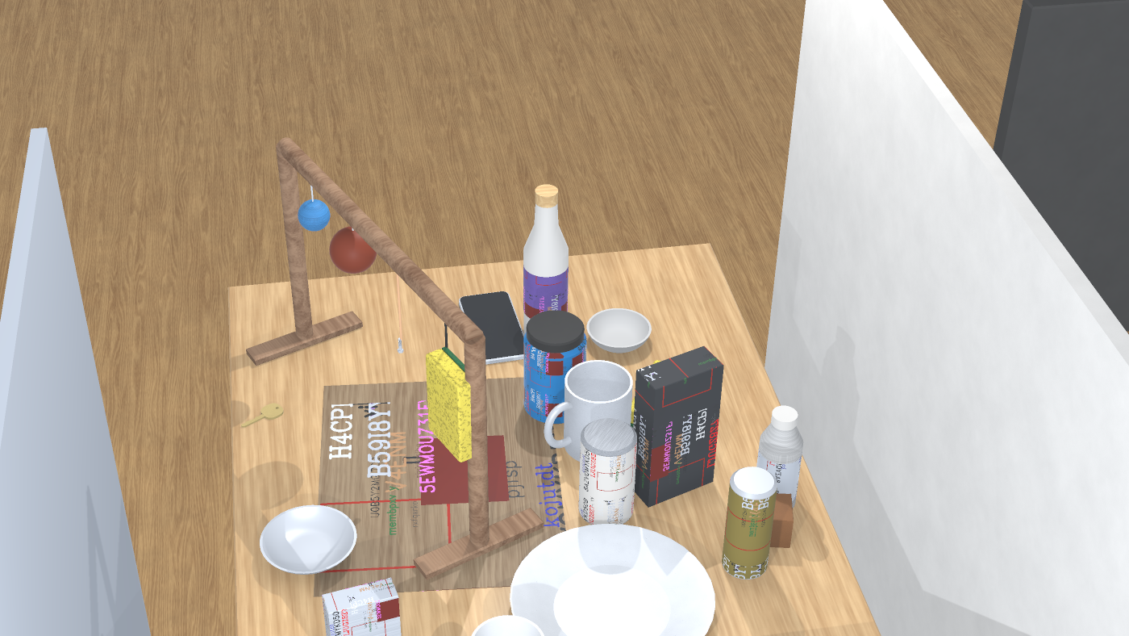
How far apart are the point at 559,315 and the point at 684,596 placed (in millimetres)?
407

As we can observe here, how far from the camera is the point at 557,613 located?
183.1 cm

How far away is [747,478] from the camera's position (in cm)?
182.3

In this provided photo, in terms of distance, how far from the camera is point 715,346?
2229mm

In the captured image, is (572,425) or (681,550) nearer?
(681,550)

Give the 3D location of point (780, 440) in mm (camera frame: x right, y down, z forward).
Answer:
(252, 143, 1908)

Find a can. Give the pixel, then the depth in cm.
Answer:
(749, 522), 182.4 cm

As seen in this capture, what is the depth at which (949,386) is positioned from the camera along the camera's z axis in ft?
6.046

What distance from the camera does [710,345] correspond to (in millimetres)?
2230

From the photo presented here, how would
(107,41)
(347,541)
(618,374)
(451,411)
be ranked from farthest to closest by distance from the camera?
(107,41), (618,374), (347,541), (451,411)

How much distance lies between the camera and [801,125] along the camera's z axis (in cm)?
229.7

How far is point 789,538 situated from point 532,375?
15.07 inches

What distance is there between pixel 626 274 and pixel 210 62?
2.708m

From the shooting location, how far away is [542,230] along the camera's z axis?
2129 mm

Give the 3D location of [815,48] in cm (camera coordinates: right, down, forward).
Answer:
(33.8, -36.2, 220.1)

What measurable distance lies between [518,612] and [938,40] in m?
3.504

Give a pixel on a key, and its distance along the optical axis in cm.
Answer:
[266, 413], 210.0 cm

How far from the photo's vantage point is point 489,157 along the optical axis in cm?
433.7

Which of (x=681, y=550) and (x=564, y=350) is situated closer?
(x=681, y=550)
